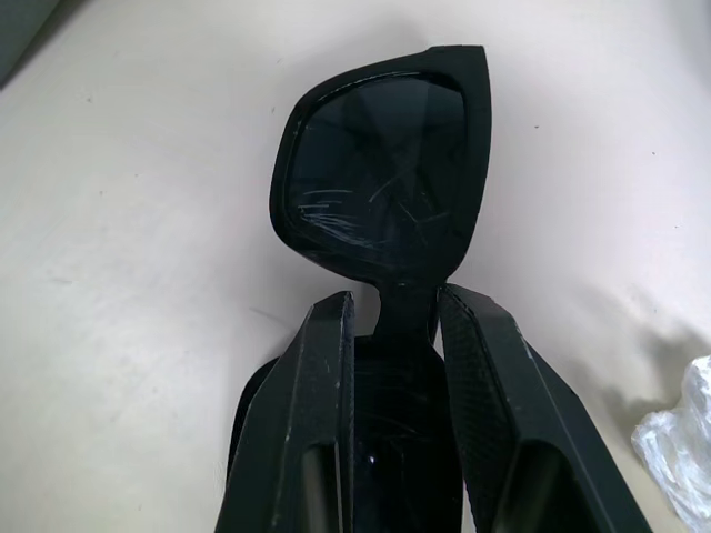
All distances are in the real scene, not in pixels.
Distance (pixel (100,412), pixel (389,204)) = 88mm.
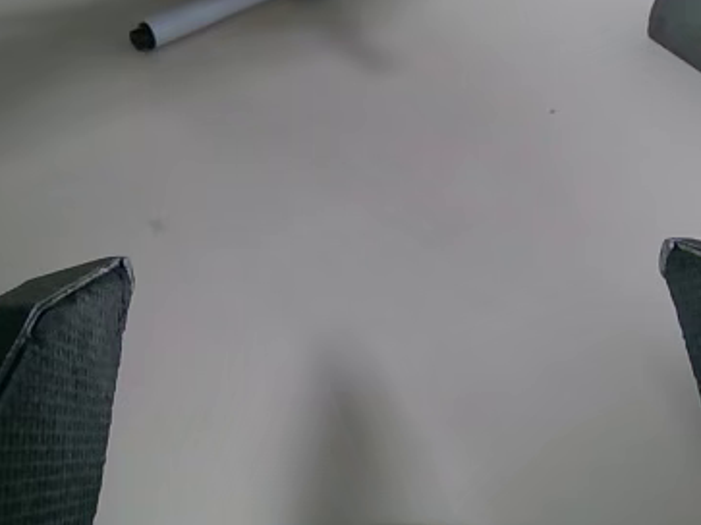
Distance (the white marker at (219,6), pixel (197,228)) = 102mm.
